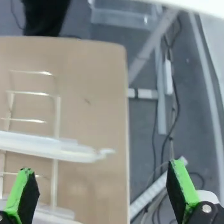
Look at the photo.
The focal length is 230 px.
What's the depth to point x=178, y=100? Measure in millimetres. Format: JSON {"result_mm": 1708}
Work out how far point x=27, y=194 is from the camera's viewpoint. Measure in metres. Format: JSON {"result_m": 0.110}
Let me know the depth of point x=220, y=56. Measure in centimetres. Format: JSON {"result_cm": 172.6}
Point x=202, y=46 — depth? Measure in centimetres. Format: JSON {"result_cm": 193.7}
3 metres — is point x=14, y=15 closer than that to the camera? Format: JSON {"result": true}
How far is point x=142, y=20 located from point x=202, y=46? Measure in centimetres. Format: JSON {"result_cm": 60.0}
